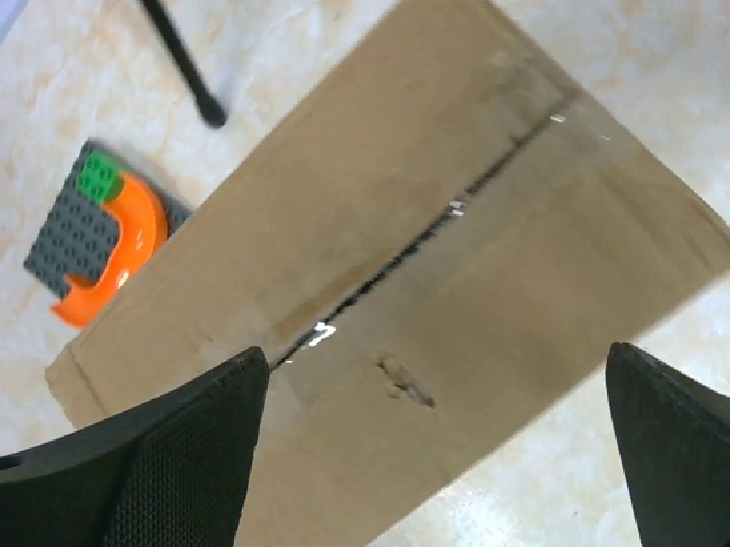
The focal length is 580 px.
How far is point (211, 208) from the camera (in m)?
0.23
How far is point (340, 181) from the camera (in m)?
0.21
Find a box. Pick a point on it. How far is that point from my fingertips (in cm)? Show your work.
Where the fingertips would meet: pixel (439, 358), depth ≈ 14.9 cm
Box: pixel (448, 216), depth ≈ 20.0 cm
Ahead = object depth - fingertip depth = 20.0 - 14.9 = 5.1 cm
Right of the fingertips ≈ 0.3 cm
Down from the fingertips ≈ -4.3 cm
Total distance = √(ahead² + right² + down²) = √(5.1² + 0.3² + (-4.3)²) = 6.7 cm
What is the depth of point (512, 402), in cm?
19.5
